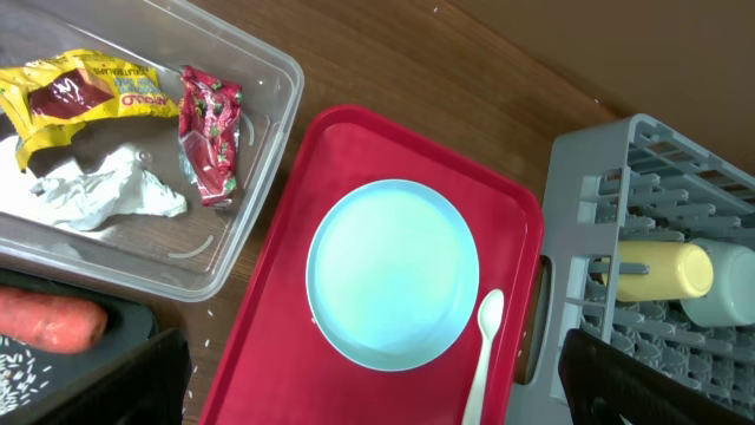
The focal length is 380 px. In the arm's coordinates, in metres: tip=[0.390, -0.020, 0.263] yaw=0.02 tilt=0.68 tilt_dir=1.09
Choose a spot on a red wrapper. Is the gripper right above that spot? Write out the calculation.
Red wrapper: at (210, 102)
Where the gripper would land: (266, 286)
Error right in the picture ≈ -0.057 m
Error up in the picture ≈ 0.159 m
Picture right, in the arm's axes = (cos(yaw), sin(yaw)) = (cos(0.02), sin(0.02)) = (1.000, 0.020)
Picture up, in the arm's axes = (-sin(yaw), cos(yaw)) = (-0.020, 1.000)
Move = error right * picture right + error up * picture up = -0.057 * (1.000, 0.020) + 0.159 * (-0.020, 1.000) = (-0.060, 0.158) m
New position = tip + move = (0.390, -0.020) + (-0.060, 0.158) = (0.330, 0.138) m
Distance to move = sqrt((-0.060)^2 + 0.158^2) = 0.169 m
Lined up (within 0.02 m)? 0.169 >= 0.02, so no
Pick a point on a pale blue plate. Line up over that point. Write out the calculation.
Pale blue plate: at (392, 261)
Where the gripper would land: (266, 286)
Error right in the picture ≈ 0.124 m
Error up in the picture ≈ 0.025 m
Picture right, in the arm's axes = (cos(yaw), sin(yaw)) = (cos(0.02), sin(0.02)) = (1.000, 0.020)
Picture up, in the arm's axes = (-sin(yaw), cos(yaw)) = (-0.020, 1.000)
Move = error right * picture right + error up * picture up = 0.124 * (1.000, 0.020) + 0.025 * (-0.020, 1.000) = (0.123, 0.027) m
New position = tip + move = (0.390, -0.020) + (0.123, 0.027) = (0.513, 0.007) m
Distance to move = sqrt(0.123^2 + 0.027^2) = 0.126 m
Lined up before the move (within 0.02 m)? 0.126 >= 0.02, so no
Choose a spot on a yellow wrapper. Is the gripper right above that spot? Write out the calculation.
Yellow wrapper: at (72, 89)
Where the gripper would land: (266, 286)
Error right in the picture ≈ -0.144 m
Error up in the picture ≈ 0.142 m
Picture right, in the arm's axes = (cos(yaw), sin(yaw)) = (cos(0.02), sin(0.02)) = (1.000, 0.020)
Picture up, in the arm's axes = (-sin(yaw), cos(yaw)) = (-0.020, 1.000)
Move = error right * picture right + error up * picture up = -0.144 * (1.000, 0.020) + 0.142 * (-0.020, 1.000) = (-0.147, 0.139) m
New position = tip + move = (0.390, -0.020) + (-0.147, 0.139) = (0.243, 0.119) m
Distance to move = sqrt((-0.147)^2 + 0.139^2) = 0.202 m
Lined up (within 0.02 m)? 0.202 >= 0.02, so no
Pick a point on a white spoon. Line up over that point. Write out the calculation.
White spoon: at (491, 307)
Where the gripper would land: (266, 286)
Error right in the picture ≈ 0.241 m
Error up in the picture ≈ -0.025 m
Picture right, in the arm's axes = (cos(yaw), sin(yaw)) = (cos(0.02), sin(0.02)) = (1.000, 0.020)
Picture up, in the arm's axes = (-sin(yaw), cos(yaw)) = (-0.020, 1.000)
Move = error right * picture right + error up * picture up = 0.241 * (1.000, 0.020) + (-0.025) * (-0.020, 1.000) = (0.241, -0.020) m
New position = tip + move = (0.390, -0.020) + (0.241, -0.020) = (0.631, -0.040) m
Distance to move = sqrt(0.241^2 + (-0.020)^2) = 0.242 m
Lined up before the move (within 0.02 m)? 0.242 >= 0.02, so no
